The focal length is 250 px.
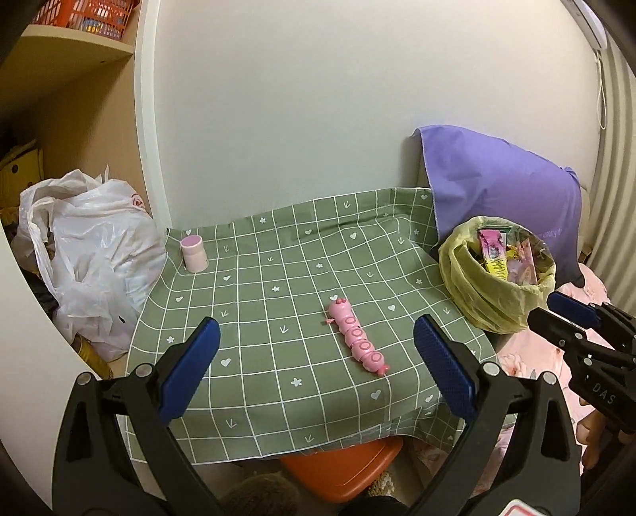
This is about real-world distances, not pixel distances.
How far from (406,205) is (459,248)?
0.190 m

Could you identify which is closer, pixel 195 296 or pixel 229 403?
pixel 229 403

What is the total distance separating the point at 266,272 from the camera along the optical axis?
492 mm

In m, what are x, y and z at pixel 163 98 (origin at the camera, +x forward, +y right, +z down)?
(0.351, -0.308, -0.320)

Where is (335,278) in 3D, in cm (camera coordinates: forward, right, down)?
(48.4, 4.0, 4.7)

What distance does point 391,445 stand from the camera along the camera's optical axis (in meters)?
0.565

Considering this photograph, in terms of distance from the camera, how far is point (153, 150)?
39.2cm

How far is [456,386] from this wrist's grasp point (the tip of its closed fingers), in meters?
0.082

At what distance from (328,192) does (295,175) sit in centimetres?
9.0

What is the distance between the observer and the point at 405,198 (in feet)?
1.734

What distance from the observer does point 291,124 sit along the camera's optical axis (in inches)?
17.84

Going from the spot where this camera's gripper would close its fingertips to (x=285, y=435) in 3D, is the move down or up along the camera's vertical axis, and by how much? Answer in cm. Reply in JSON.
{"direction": "down", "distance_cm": 20.4}

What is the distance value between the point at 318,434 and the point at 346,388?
0.079 m

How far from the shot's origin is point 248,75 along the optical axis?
0.375m

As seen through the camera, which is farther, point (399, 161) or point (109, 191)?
point (399, 161)

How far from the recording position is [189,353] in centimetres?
8.1

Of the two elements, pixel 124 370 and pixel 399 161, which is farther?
pixel 399 161

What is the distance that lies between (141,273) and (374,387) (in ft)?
1.335

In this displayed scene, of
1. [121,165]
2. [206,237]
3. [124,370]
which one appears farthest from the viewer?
[206,237]

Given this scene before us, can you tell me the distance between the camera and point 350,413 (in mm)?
277

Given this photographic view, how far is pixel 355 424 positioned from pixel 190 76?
0.672 m

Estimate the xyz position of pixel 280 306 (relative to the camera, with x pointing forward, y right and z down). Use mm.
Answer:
(417, -60, 90)

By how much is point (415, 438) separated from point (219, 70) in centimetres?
103.7

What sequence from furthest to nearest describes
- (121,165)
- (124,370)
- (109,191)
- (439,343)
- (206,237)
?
(206,237) > (121,165) > (109,191) > (124,370) > (439,343)

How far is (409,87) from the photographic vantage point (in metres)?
0.443

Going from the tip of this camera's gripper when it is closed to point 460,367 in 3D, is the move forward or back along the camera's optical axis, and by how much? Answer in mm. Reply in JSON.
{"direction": "back", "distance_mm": 62}

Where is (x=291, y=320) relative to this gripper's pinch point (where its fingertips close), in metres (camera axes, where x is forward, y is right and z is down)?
(0.262, -0.038, 0.074)
